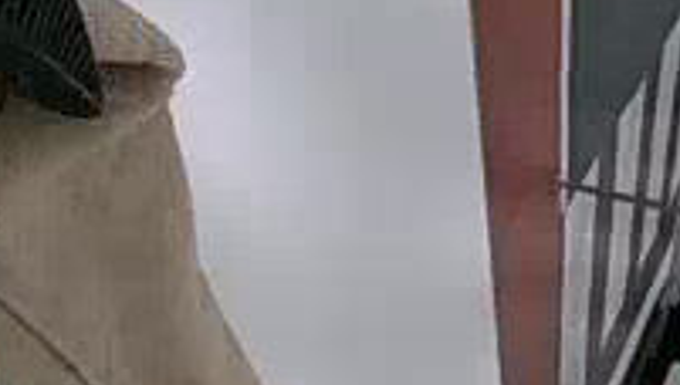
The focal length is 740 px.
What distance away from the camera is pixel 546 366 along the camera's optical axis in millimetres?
4501

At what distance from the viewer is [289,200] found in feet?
1.646

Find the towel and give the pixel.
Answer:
(113, 244)

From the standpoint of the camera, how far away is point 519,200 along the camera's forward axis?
3.331 metres

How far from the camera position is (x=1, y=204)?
0.316 metres

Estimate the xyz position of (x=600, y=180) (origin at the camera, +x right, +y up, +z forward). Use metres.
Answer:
(1.630, 0.070, 4.534)

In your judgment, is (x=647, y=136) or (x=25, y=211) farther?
(x=647, y=136)

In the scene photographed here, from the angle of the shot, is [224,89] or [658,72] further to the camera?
[658,72]

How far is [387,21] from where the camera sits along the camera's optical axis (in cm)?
55.0

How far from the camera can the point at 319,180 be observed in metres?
0.526

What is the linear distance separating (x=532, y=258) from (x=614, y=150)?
1307 mm

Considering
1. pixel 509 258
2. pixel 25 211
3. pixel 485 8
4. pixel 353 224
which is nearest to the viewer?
pixel 25 211

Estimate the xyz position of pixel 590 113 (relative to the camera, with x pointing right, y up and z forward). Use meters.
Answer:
(1.371, 0.430, 3.999)

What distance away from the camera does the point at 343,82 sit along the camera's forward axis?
52.3 centimetres

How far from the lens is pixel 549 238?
388.7cm

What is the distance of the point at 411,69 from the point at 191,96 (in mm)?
235

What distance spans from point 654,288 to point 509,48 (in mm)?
5378

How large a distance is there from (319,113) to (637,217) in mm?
5733
